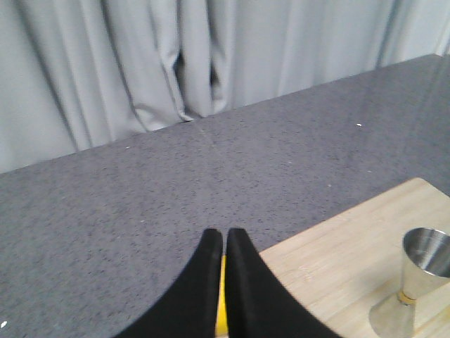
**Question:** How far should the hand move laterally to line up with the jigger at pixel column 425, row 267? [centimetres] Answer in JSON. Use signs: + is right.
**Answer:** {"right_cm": 16.6}

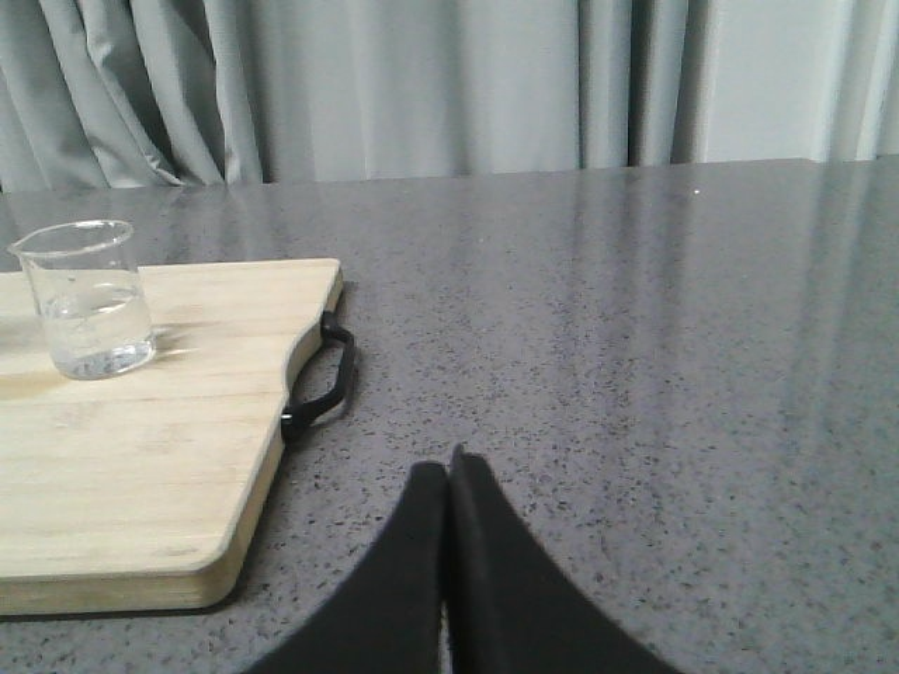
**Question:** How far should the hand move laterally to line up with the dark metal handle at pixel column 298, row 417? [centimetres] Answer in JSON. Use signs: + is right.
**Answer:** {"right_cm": -6.3}

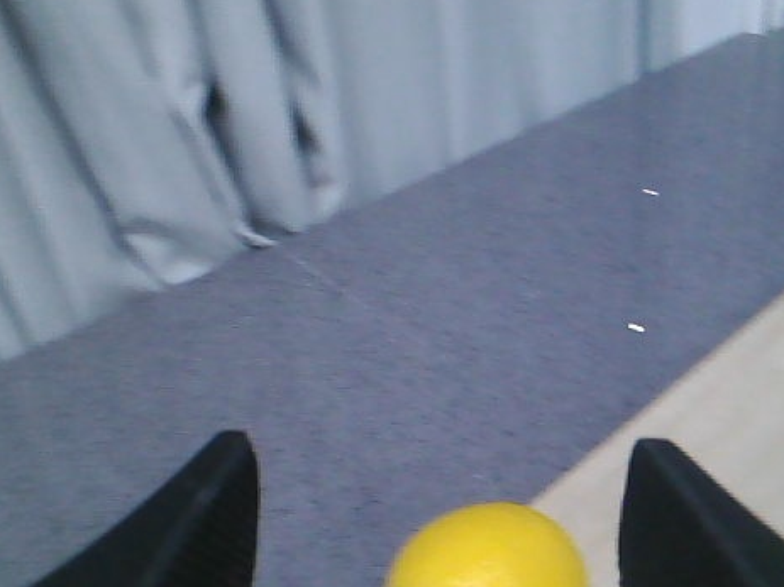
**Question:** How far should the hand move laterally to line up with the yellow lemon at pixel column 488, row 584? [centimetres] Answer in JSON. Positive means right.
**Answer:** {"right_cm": 1.7}

